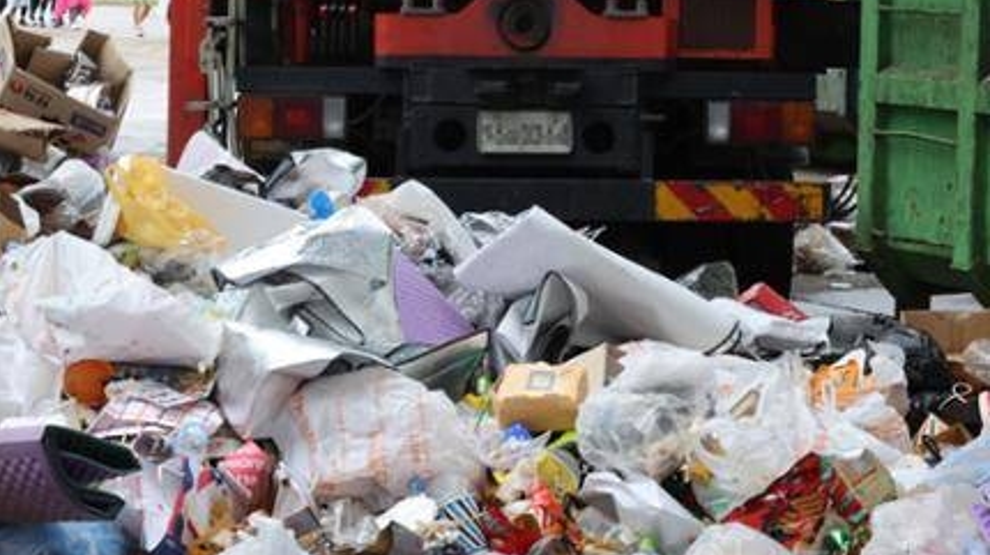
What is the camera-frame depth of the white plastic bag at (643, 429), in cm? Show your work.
Edges: (576, 422), (694, 422)
Physical size parallel to the image plane ≈ 24.1 cm
Size in the image = 694 - 576 = 118 px
Focal length ≈ 2640 px
Distance from the camera = focal length * physical size / size in the image = 2640 * 24.1 / 118 = 539.2 cm
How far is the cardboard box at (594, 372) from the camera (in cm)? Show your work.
Edges: (617, 345), (583, 396)
Physical size parallel to the image plane ≈ 13.3 cm
Size in the image = sqrt((617 - 583)^2 + (396 - 345)^2) = 61 px
Distance from the camera = focal length * physical size / size in the image = 2640 * 13.3 / 61 = 575.6 cm
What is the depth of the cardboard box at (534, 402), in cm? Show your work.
Edges: (492, 398), (584, 397)
Physical size parallel to the image plane ≈ 19.6 cm
Size in the image = sqrt((584 - 492)^2 + (398 - 397)^2) = 92 px
Distance from the camera = focal length * physical size / size in the image = 2640 * 19.6 / 92 = 562.4 cm
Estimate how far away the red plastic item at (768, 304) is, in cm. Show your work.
Edges: (743, 290), (805, 319)
Physical size parallel to the image plane ≈ 17.7 cm
Size in the image = sqrt((805 - 743)^2 + (319 - 290)^2) = 68 px
Distance from the camera = focal length * physical size / size in the image = 2640 * 17.7 / 68 = 687.2 cm
